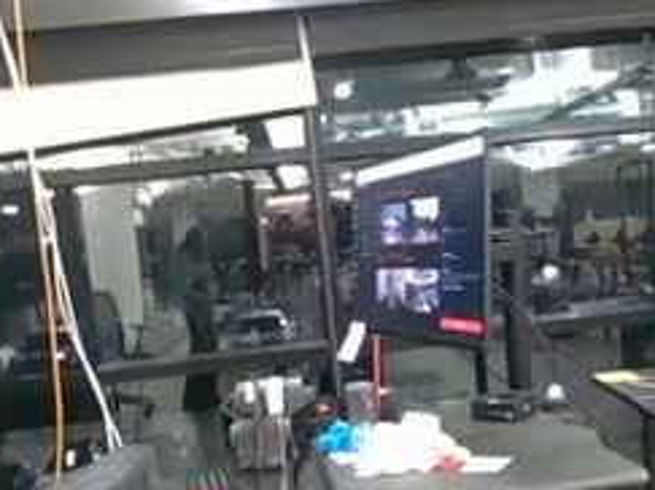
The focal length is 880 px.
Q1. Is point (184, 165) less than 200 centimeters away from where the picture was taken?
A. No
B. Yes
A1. A

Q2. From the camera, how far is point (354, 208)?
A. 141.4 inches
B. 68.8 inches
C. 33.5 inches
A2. B

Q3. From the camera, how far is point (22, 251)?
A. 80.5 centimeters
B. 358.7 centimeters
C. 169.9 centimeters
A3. B

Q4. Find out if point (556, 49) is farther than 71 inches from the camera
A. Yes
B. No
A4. A

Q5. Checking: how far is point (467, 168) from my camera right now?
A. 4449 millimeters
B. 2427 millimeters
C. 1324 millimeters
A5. C

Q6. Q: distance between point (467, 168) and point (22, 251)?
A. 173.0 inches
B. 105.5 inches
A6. B

